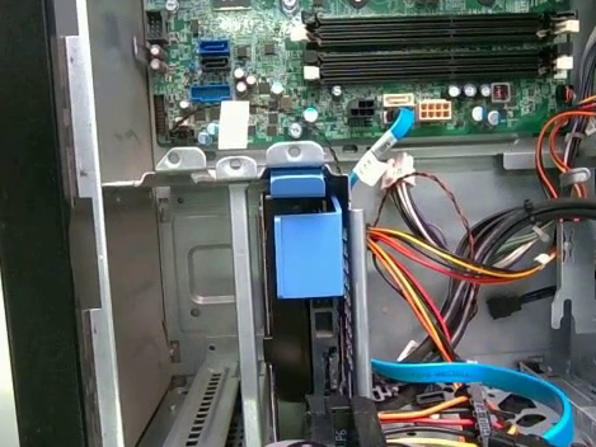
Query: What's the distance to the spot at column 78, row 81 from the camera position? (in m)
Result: 0.140 m
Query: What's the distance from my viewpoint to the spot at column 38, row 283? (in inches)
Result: 5.4 in
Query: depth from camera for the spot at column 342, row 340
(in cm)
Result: 16.5 cm
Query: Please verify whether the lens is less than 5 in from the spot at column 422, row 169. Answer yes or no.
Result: No
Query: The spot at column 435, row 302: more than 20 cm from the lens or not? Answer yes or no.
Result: Yes
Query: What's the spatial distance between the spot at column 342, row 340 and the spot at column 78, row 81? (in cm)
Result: 11.1 cm
